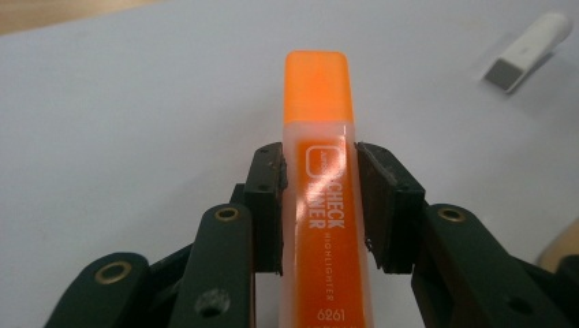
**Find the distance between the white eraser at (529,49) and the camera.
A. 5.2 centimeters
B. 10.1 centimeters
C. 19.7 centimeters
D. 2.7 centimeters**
C

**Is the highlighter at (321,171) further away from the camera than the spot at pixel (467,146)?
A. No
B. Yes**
A

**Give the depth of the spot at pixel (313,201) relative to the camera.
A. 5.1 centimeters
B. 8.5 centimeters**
B

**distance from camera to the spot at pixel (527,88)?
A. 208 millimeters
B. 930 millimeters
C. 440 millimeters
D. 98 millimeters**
A

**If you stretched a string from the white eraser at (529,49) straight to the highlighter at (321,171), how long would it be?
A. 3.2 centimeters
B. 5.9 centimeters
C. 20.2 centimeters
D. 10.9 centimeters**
C

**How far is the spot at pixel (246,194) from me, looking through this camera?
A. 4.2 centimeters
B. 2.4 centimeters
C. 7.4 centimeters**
C

